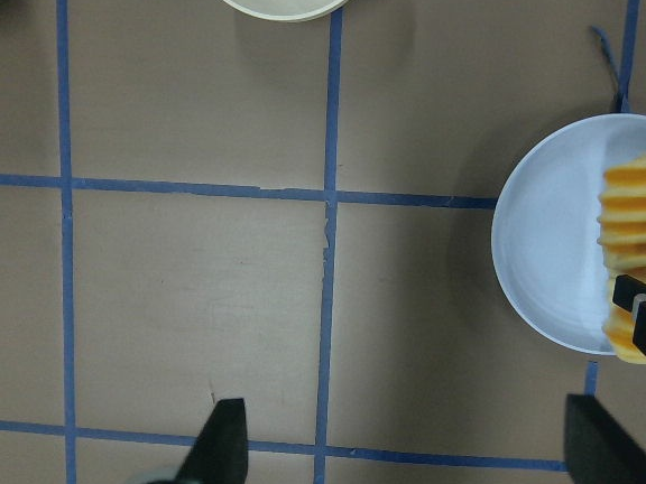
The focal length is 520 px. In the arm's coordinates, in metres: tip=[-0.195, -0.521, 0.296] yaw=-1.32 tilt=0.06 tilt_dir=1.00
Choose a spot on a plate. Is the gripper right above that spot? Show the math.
Plate: pixel (546, 252)
Where the gripper would land: (392, 261)
Offset right in the picture ≈ 0.134 m
Offset up in the picture ≈ 0.007 m
Picture right, in the arm's axes = (cos(yaw), sin(yaw)) = (cos(-1.32), sin(-1.32)) = (0.248, -0.969)
Picture up, in the arm's axes = (-sin(yaw), cos(yaw)) = (0.969, 0.248)
Move = offset right × picture right + offset up × picture up = 0.134 × (0.248, -0.969) + 0.007 × (0.969, 0.248) = (0.040, -0.128) m
New position = tip + move = (-0.195, -0.521) + (0.040, -0.128) = (-0.155, -0.649) m
Distance to move = √(0.040² + (-0.128)²) = 0.134 m
Lined up (within 0.02 m)? 0.134 ≥ 0.02, so no
